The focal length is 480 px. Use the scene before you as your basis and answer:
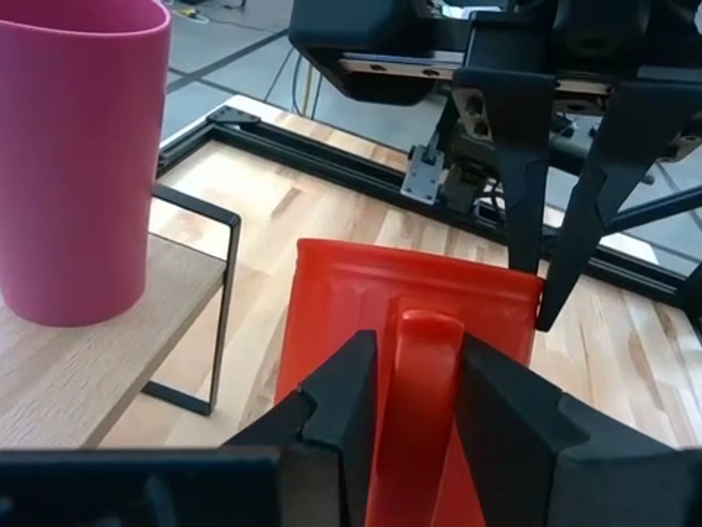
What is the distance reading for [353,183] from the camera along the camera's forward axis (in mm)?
685

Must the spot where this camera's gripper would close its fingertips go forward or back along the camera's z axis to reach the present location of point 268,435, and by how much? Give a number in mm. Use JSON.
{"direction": "back", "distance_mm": 48}

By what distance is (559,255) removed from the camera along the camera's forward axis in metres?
0.16

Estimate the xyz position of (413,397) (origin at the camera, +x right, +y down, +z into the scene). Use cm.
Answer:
(1.4, 2.9, 10.3)

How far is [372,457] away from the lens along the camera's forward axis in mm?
93

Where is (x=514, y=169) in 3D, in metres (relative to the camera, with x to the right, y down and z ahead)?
(0.055, -0.032, 0.158)

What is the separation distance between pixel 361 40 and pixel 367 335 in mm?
112

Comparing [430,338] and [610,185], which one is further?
[610,185]

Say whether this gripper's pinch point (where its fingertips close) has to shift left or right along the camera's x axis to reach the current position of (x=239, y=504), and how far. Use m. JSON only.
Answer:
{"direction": "left", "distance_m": 0.023}

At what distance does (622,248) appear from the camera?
2.565 feet

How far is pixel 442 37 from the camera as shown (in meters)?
0.17

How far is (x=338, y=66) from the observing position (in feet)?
0.59

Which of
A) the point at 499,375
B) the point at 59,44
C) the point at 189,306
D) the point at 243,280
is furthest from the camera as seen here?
the point at 243,280

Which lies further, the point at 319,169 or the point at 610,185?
the point at 319,169

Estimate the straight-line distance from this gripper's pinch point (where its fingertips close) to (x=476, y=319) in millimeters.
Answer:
40

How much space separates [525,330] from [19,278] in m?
0.20

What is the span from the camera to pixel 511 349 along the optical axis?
14.0cm

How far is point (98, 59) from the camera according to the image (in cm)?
14.2

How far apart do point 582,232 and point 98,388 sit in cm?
19.7

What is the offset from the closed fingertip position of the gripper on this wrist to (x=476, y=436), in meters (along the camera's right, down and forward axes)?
(0.008, 0.011, -0.024)

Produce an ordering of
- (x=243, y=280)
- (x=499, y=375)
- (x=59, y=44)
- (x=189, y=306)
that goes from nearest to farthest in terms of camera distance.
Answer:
(x=499, y=375) → (x=59, y=44) → (x=189, y=306) → (x=243, y=280)

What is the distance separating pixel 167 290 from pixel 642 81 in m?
0.23

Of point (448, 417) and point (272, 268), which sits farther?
point (272, 268)

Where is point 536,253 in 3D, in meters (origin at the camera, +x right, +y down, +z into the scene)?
(0.064, -0.003, 0.161)

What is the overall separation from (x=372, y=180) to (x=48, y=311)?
512 millimetres

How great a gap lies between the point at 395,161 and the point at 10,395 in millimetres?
616

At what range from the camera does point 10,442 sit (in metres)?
0.17
